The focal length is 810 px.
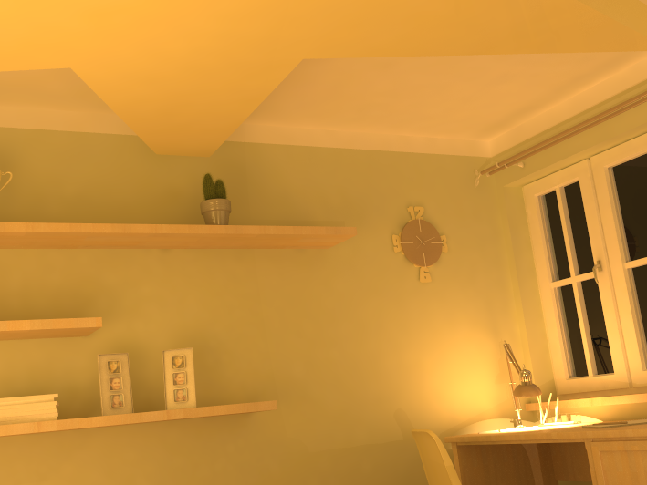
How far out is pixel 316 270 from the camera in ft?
13.7

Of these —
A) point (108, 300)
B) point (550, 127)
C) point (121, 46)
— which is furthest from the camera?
point (550, 127)

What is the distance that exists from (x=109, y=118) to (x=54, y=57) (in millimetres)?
1156

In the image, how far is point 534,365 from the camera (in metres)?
4.63

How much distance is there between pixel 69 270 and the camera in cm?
357

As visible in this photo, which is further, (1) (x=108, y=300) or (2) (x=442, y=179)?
(2) (x=442, y=179)

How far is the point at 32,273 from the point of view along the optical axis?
3.49m

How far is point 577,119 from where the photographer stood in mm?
4345

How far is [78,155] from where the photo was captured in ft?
12.2

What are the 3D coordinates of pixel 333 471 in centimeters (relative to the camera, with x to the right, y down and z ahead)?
(5, 112, 395)

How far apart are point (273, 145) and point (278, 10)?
1682mm

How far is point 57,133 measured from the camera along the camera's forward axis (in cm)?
369

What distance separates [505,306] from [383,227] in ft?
2.90

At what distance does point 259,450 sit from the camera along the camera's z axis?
380 cm

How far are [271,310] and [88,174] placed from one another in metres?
1.10

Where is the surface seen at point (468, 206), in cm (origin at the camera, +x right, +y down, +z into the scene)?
(84, -21, 475)

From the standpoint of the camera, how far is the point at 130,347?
11.9ft

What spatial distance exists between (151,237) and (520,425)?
224 centimetres

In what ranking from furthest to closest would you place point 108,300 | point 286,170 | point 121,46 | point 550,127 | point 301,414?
point 550,127
point 286,170
point 301,414
point 108,300
point 121,46

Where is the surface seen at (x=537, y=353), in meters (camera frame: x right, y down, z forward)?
(1.22, 0.63, 4.67)

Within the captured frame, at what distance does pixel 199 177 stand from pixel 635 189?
221 centimetres

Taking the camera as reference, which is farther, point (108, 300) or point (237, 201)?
point (237, 201)

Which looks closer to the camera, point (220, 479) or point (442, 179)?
point (220, 479)
